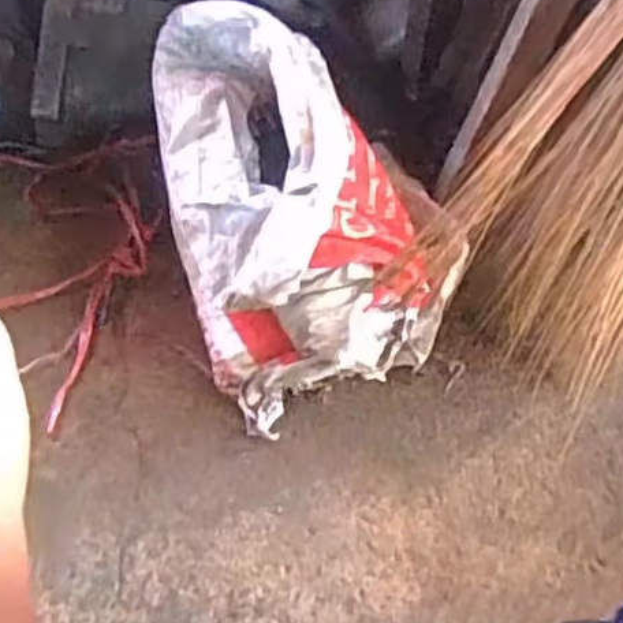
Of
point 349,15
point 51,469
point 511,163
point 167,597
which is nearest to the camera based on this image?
point 167,597

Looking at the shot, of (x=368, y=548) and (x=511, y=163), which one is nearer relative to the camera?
(x=368, y=548)

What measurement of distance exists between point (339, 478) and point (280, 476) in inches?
2.18

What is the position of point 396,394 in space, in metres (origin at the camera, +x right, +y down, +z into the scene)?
(0.088, 0.084, 0.863)

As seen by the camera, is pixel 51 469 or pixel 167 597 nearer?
pixel 167 597

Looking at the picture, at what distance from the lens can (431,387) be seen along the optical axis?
2.853 feet

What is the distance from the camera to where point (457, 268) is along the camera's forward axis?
0.84 metres

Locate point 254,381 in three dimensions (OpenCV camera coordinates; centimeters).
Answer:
(-5.6, 6.8, 82.1)

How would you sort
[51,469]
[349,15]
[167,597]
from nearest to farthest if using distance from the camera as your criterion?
[167,597] < [51,469] < [349,15]

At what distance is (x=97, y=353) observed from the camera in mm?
870

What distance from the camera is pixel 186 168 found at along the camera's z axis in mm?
826

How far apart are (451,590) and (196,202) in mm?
423

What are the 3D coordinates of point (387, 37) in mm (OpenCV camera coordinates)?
(106, -383, 1121)

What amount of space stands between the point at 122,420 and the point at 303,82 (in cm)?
37.3

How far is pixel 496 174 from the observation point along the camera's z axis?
34.80 inches

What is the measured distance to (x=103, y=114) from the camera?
980 mm

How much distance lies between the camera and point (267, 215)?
774mm

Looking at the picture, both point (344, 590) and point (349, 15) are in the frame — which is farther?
point (349, 15)

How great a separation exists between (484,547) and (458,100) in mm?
578

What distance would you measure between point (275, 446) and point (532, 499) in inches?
9.73

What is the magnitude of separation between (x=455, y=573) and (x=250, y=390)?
0.25m

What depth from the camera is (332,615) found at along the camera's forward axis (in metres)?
0.72

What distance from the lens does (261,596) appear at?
2.369ft
